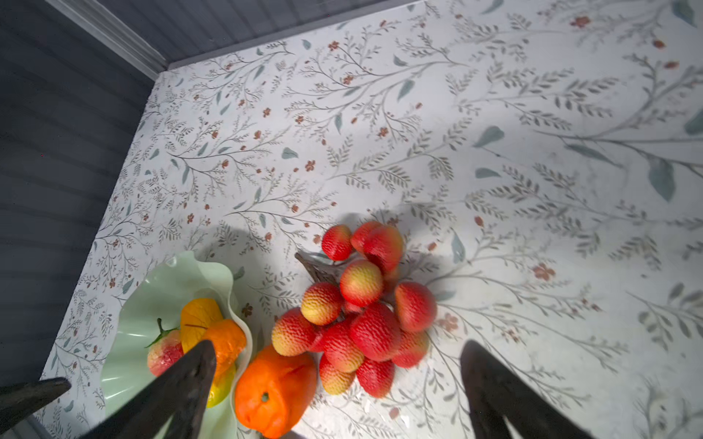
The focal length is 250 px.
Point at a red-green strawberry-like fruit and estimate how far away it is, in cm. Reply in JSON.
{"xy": [374, 330], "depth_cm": 18.8}
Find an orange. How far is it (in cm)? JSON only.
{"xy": [201, 313], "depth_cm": 30.8}
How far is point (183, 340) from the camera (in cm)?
29.6
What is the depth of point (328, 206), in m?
0.318
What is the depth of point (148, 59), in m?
0.619
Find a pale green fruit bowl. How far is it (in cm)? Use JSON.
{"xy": [184, 279], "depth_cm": 33.1}
